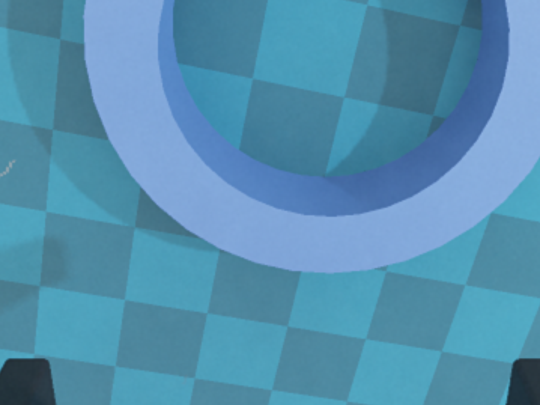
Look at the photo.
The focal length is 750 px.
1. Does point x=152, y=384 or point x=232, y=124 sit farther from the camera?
point x=152, y=384
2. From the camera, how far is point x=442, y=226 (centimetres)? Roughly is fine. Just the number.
18
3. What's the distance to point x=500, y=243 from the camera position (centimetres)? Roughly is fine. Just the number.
21
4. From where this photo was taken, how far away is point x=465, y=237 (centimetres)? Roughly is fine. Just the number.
21
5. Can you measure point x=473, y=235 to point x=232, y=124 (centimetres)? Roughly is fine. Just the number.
7
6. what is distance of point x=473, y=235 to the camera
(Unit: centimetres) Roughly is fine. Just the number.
21
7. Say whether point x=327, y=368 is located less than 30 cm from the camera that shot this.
Yes.
